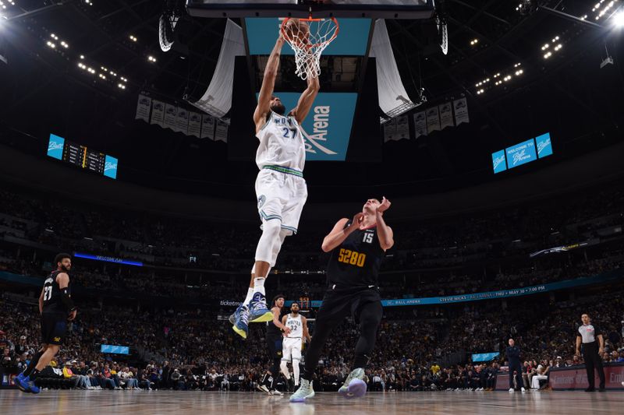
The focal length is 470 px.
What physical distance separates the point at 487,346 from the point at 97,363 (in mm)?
24068

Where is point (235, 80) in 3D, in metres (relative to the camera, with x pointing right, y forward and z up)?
(-3.02, 18.80, 5.04)

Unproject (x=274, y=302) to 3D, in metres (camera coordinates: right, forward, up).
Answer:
(-0.88, 11.24, -2.26)

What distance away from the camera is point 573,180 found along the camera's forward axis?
35531mm

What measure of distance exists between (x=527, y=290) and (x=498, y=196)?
28.3 feet

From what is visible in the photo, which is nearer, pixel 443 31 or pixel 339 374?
pixel 443 31

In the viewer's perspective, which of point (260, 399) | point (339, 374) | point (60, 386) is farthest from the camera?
point (339, 374)

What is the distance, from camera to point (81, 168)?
111ft

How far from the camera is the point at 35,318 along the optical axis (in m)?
29.5

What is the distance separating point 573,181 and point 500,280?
9.23 meters

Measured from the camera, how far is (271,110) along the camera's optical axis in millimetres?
5863

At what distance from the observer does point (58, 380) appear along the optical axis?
750 inches

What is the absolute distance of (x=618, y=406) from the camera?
15.9ft

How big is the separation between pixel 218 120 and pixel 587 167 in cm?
2645

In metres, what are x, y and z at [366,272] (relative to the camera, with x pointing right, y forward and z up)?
(0.67, 5.79, -0.80)

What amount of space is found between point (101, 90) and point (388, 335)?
1051 inches

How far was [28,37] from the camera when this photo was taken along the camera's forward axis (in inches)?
977

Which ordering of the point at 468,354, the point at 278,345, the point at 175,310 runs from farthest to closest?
the point at 175,310
the point at 468,354
the point at 278,345

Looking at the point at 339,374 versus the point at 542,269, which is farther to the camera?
the point at 542,269

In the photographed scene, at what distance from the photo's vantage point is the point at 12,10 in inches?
840

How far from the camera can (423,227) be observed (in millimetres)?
43750

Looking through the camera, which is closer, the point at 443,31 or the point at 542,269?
the point at 443,31

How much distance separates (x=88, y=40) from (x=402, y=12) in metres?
25.1
